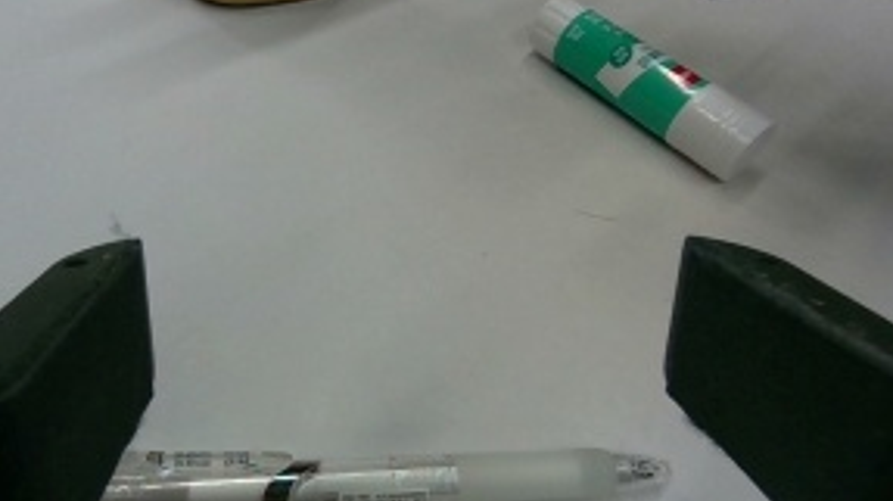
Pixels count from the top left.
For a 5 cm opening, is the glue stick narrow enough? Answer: Yes
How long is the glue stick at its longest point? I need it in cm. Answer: 9.7 cm
